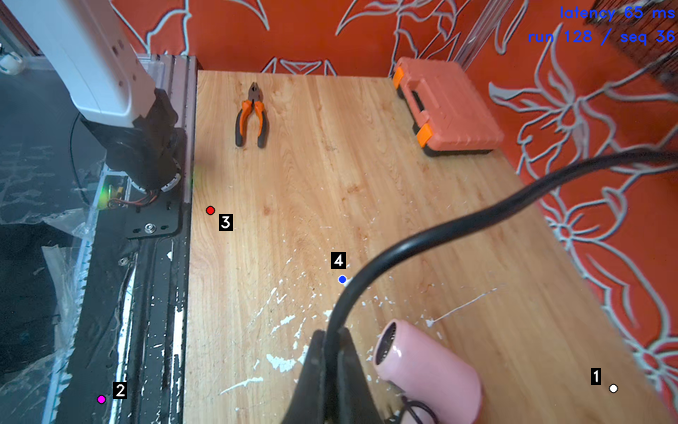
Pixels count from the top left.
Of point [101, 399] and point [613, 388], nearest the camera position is point [101, 399].
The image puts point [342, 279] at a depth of 0.38 metres.
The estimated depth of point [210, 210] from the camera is 0.39 metres.
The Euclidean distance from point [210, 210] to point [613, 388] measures 0.70 metres.
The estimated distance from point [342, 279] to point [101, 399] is 0.31 metres.
